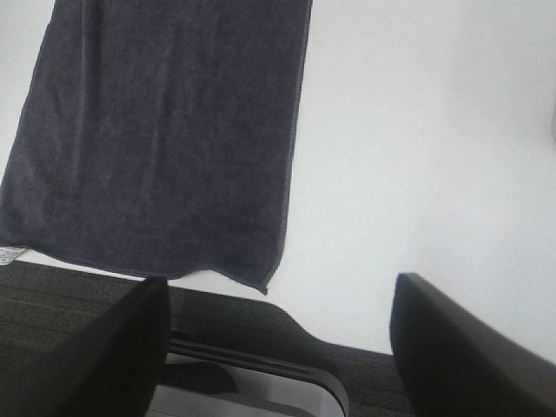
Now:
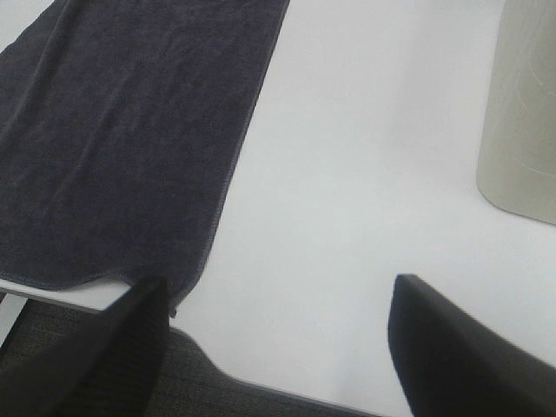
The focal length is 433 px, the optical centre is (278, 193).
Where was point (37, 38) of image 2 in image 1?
[71, 11]
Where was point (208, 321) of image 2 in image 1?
[294, 295]
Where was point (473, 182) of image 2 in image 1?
[545, 129]
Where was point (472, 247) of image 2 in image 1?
[539, 205]
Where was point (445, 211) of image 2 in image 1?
[512, 168]
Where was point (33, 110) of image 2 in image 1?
[95, 102]
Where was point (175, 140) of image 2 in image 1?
[233, 119]
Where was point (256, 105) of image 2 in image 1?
[306, 63]
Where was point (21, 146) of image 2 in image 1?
[97, 144]
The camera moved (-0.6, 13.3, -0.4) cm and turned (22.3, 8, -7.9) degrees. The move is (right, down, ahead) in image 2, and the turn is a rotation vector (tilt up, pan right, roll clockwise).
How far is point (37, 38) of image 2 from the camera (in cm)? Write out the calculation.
Match in image 1: (71, 11)
Lens distortion: small
With the camera's turn undone = (71, 11) rotated by (-22.3, -8, 7.9) degrees = (31, 153)
Disparity in y = 153 - 38 = 115 px
Pixels from centre = 153 - 193 = -40 px
Depth = (focal length × move down - pixels from centre × move ahead) / disparity = (433 × 13.3 - (-40) × (-0.4)) / 115 = (5758.9 - 16) / 115 = 5742.9 / 115 = 49.9 cm
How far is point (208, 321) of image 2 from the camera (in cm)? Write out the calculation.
Match in image 1: (294, 295)
Lens distortion: small
With the camera's turn undone = (294, 295) rotated by (-22.3, -8, 7.9) degrees = (199, 501)
Disparity in y = 501 - 321 = 180 px
Pixels from centre = 501 - 193 = 308 px
Depth = (focal length × move down - pixels from centre × move ahead) / disparity = (433 × 13.3 - 308 × (-0.4)) / 180 = (5758.9 - (-123.2)) / 180 = 5882.1 / 180 = 32.7 cm
